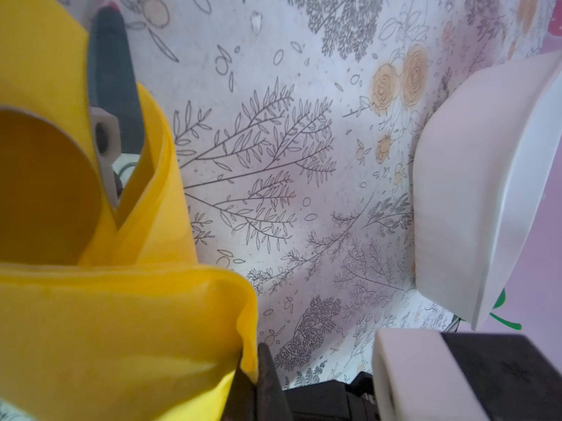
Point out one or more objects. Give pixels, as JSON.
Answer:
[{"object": "rounded disc", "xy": [12, 182]}]

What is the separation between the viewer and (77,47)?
0.209 feet

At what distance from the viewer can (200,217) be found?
0.345ft

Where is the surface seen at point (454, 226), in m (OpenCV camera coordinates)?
(0.145, 0.014, 0.217)

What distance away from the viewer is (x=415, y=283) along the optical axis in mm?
309

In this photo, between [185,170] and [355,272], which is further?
[355,272]

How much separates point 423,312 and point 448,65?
0.31 meters

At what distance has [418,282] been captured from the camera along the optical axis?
0.30 metres

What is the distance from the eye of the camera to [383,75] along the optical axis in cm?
17.0

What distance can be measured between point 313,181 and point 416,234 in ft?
0.55

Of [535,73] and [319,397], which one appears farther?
[535,73]

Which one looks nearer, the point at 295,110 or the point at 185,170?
the point at 185,170

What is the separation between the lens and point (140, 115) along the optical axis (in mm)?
74

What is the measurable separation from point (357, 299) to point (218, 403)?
0.16 metres

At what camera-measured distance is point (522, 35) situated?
0.33m

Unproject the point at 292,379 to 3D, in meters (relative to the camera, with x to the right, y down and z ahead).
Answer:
(0.009, 0.128, 0.188)

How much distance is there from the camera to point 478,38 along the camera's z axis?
25.2 centimetres

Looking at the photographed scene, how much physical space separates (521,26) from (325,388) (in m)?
0.43
